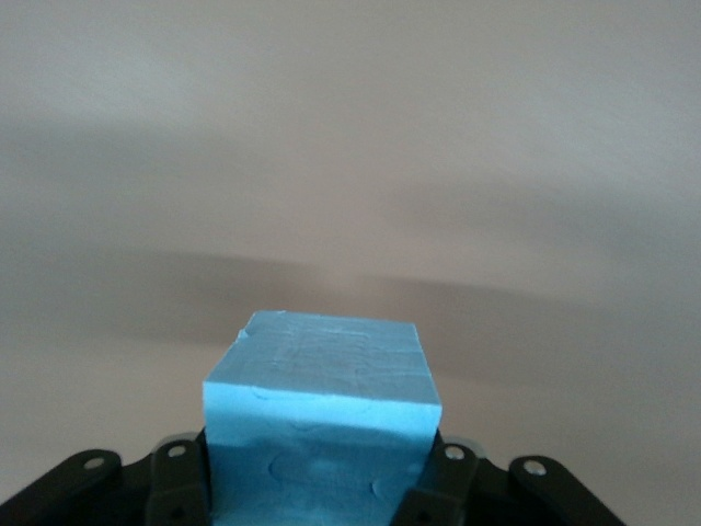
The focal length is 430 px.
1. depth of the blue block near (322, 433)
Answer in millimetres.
Around 116 millimetres
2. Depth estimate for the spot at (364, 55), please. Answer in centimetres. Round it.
Around 22 centimetres
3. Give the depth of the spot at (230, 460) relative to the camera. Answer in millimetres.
Around 118 millimetres
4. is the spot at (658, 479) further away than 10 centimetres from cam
Yes
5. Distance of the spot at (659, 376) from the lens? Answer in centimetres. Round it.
Around 27 centimetres
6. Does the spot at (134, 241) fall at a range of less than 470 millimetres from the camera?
Yes
